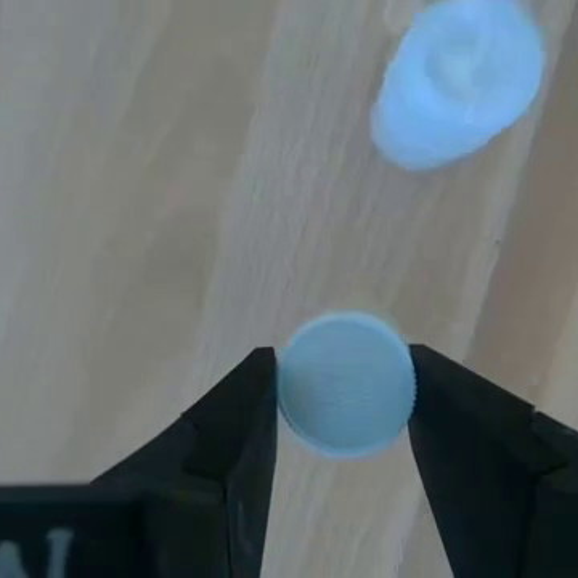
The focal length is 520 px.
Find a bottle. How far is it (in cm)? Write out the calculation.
Location: (461, 82)
Edges: (397, 51), (519, 116)
Apparent size = √((519 - 397)² + (116 - 51)²) = 138 px
Real size ≈ 3.0 cm
Depth = focal length × real size / apparent size = 520 × 3.0 / 138 = 11.3 cm
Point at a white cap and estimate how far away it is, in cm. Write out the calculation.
Location: (347, 378)
Edges: (346, 312), (346, 458)
Apparent size = 458 - 312 = 146 px
Real size ≈ 2.7 cm
Depth = focal length × real size / apparent size = 520 × 2.7 / 146 = 9.6 cm
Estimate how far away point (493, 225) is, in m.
0.17
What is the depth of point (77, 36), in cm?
18.1
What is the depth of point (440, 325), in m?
0.18
